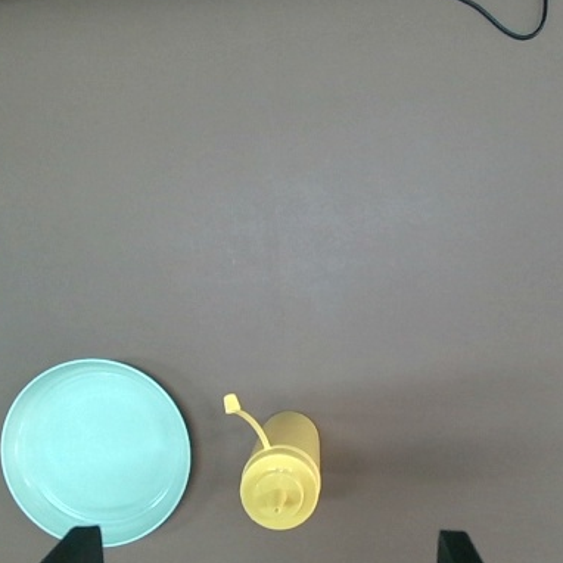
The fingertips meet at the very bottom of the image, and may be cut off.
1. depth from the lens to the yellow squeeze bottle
43.5 centimeters
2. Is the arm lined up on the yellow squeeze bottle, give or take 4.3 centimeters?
no
